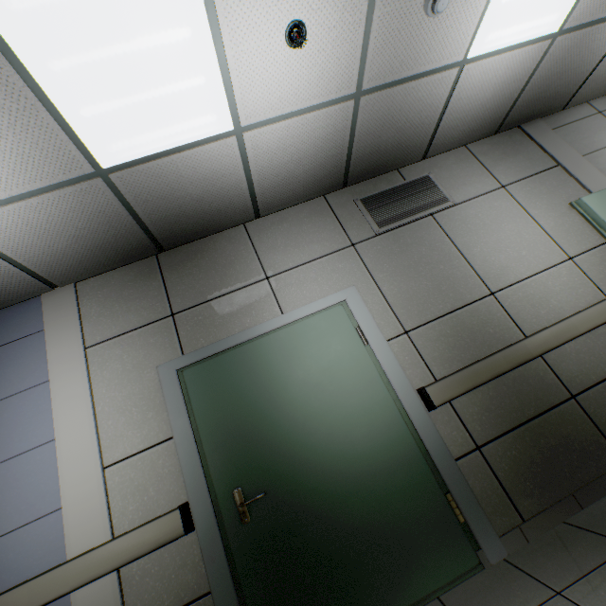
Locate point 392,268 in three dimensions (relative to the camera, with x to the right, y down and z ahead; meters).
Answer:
(0.86, -0.33, 2.91)

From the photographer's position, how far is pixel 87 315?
276 cm

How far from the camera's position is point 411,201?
3225 millimetres

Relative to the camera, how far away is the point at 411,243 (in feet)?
9.91

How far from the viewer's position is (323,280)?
2.87 metres

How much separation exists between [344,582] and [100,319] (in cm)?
279

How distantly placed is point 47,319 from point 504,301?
4.12m

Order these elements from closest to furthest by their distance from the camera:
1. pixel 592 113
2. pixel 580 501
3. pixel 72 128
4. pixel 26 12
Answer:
pixel 26 12 → pixel 72 128 → pixel 580 501 → pixel 592 113

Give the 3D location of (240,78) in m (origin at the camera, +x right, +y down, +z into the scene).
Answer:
(-0.41, -1.45, 1.95)

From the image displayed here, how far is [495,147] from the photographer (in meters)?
3.55

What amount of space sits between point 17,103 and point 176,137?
0.81 meters

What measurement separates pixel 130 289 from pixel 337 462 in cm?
238

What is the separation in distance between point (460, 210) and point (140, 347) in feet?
11.1

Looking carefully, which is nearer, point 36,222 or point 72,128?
point 72,128

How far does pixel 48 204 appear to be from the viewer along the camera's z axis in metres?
2.14

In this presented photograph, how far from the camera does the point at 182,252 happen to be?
9.90 feet

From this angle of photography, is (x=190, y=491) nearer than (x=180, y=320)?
Yes

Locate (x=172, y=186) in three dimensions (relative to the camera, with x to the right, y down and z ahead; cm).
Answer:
(-104, -93, 242)

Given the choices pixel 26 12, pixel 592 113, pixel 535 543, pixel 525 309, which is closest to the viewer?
pixel 26 12

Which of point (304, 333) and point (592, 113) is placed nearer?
point (304, 333)

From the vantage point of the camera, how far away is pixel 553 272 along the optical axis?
287 cm

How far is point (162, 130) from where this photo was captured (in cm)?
203

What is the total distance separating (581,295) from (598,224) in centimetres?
71
